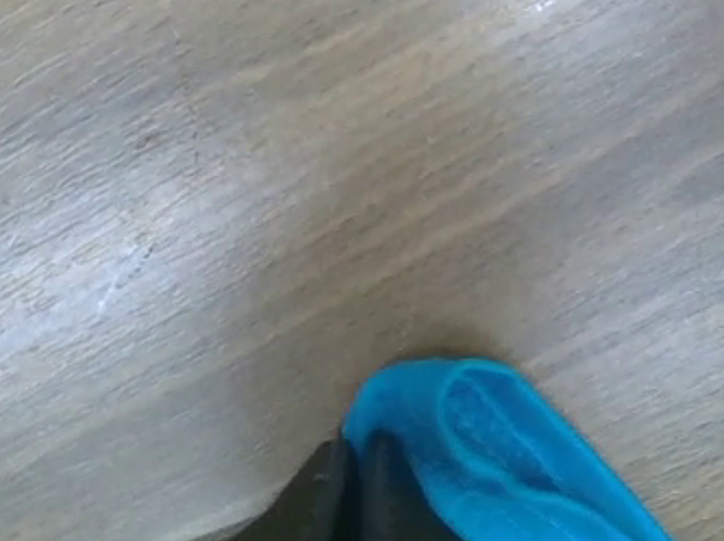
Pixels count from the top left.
What is the distance between the camera and the spot at pixel (177, 516)? Reply in plain English. Its depth is about 153mm.
Please tell me the depth of the spot at pixel (362, 3) as seen from the camera. Reply in plain English. I'd estimate 135mm.
What distance separates the spot at pixel (362, 3) from the spot at pixel (177, 516)? Reply in plain English. Close to 93mm.
Taking depth into account, what's the distance between the spot at pixel (16, 190) and the spot at pixel (331, 429)? Reply in plain English. About 65mm, straight-line.
the depth at the spot at pixel (16, 190)? Reply in plain English. It's 143mm away.
More than 300mm between the camera and the spot at pixel (331, 429)? no
Checking: how far is the spot at pixel (377, 435) from the spot at pixel (61, 353)? Reply in plain English. Just about 56mm.
